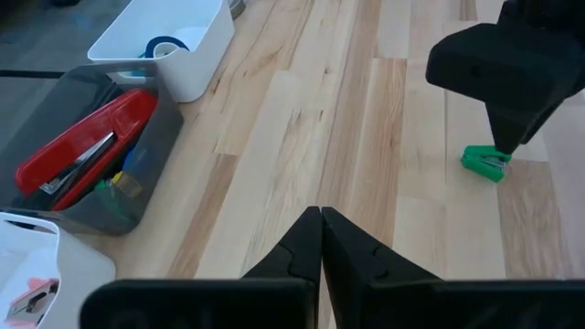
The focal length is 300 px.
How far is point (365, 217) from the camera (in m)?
0.28
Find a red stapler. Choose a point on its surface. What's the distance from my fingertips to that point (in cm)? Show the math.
Where the fingertips would meet: pixel (321, 219), depth: about 11.0 cm
Red stapler: pixel (58, 174), depth: about 31.9 cm
Forward = object depth - fingertip depth = 31.9 - 11.0 = 20.9 cm
Right of the fingertips: about -26.7 cm
Down from the fingertips: about -1.2 cm
Straight-line distance = sqrt(forward^2 + right^2 + down^2) = sqrt(20.9^2 + (-26.7)^2 + (-1.2)^2) = 33.9 cm
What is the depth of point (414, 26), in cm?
41.6
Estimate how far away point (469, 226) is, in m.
0.26
